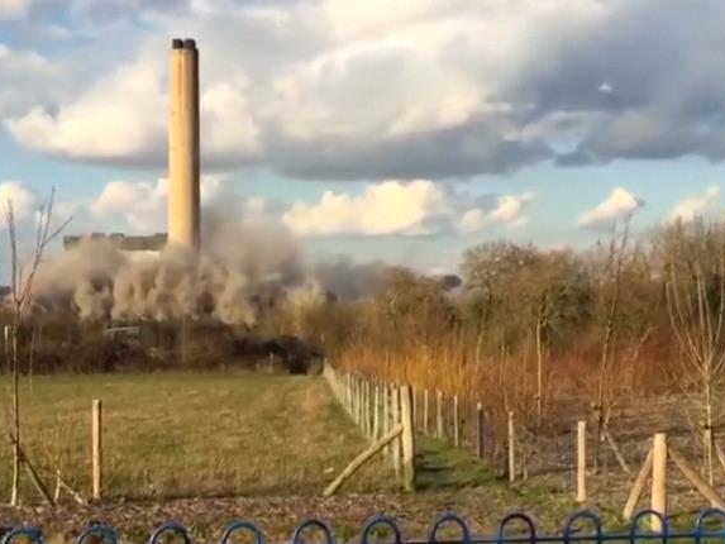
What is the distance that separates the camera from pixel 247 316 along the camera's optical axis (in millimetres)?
58695

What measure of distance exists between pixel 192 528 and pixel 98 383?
36.2 meters

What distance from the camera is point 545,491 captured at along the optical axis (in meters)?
12.8

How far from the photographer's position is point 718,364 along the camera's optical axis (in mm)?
12944

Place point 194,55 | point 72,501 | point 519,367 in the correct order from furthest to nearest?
point 194,55 → point 519,367 → point 72,501

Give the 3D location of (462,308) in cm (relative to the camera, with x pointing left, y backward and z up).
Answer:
(-248, -3536, -90)

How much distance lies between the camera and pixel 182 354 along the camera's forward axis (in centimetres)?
5546

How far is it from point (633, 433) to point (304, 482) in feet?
23.4

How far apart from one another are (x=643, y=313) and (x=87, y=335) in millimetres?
37781

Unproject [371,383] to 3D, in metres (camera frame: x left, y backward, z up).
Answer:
(-0.14, -22.39, -1.77)

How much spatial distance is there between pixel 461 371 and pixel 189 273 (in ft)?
129

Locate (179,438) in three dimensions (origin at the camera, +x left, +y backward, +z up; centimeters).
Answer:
(285, -2181, -259)

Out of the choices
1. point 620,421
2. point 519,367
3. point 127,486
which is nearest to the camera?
point 127,486

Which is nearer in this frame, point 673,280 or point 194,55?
point 673,280

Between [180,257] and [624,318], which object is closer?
[624,318]

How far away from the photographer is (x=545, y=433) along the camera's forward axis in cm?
1896

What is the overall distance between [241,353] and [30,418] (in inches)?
1134

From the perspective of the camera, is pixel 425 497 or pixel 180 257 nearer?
pixel 425 497

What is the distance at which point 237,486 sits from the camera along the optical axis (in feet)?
44.2

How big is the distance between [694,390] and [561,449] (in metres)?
2.37

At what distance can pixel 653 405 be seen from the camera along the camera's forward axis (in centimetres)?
2403

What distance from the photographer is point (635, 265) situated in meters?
19.2

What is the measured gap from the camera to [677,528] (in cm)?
989
